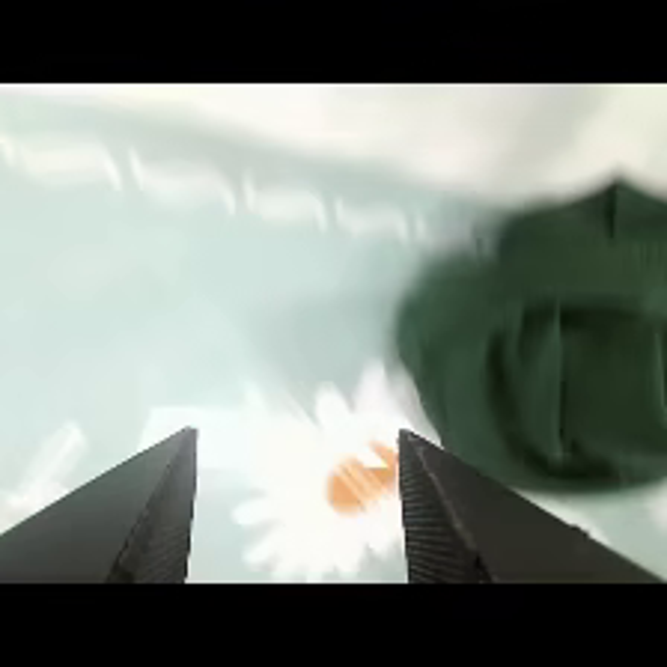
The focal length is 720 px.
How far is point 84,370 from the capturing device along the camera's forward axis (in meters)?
0.222

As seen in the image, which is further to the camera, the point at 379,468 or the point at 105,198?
the point at 379,468

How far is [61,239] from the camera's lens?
0.199 m

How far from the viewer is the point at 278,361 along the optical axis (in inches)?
10.07

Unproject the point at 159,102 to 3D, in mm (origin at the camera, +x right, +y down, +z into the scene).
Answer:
(-41, -67, 196)

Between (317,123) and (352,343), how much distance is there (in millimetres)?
84

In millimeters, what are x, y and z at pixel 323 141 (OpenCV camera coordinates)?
(4, -64, 225)

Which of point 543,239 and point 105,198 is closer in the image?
point 105,198

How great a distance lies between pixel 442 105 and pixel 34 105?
130 mm

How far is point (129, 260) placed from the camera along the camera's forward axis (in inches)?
8.34

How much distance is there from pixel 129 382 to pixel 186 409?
0.024 m

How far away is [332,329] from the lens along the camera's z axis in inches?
10.26

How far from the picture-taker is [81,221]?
0.200 m

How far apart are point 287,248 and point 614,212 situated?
0.140 m

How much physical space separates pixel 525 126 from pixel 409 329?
8.6 centimetres

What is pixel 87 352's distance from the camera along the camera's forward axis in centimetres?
21.9

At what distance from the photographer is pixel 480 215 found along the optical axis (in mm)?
270

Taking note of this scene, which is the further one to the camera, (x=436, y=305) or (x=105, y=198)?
(x=436, y=305)

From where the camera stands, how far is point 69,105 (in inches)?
7.27

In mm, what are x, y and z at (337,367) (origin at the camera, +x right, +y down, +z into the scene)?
(10, 9, 271)

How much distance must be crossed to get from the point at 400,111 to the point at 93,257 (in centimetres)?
10.8
